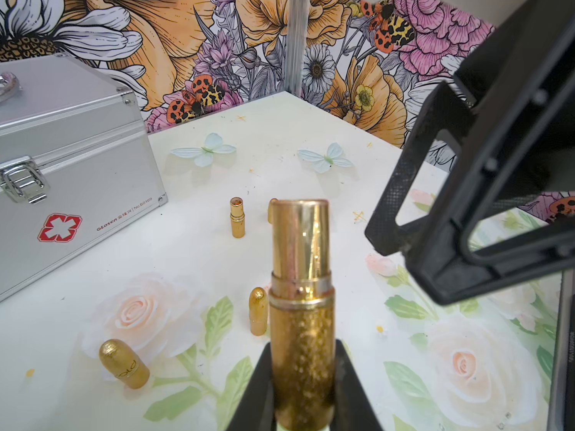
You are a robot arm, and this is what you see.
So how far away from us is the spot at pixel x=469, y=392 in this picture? Roughly 10.4 inches.
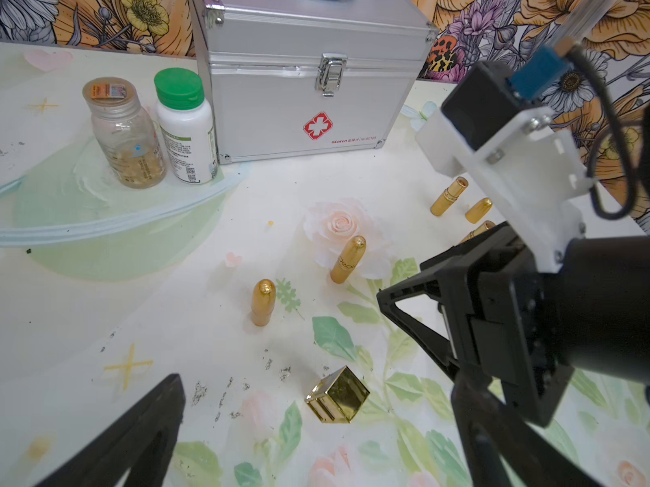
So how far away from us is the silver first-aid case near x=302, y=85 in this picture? Roughly 11.7 inches.
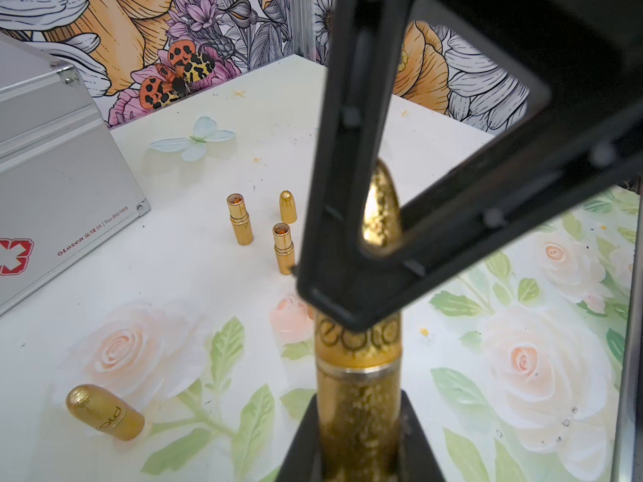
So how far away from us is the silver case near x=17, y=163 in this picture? Roughly 11.7 inches.
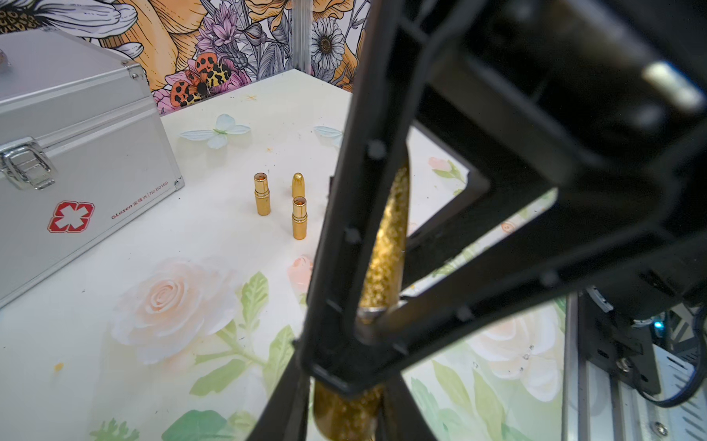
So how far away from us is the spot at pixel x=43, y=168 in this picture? Roughly 8.9 inches.
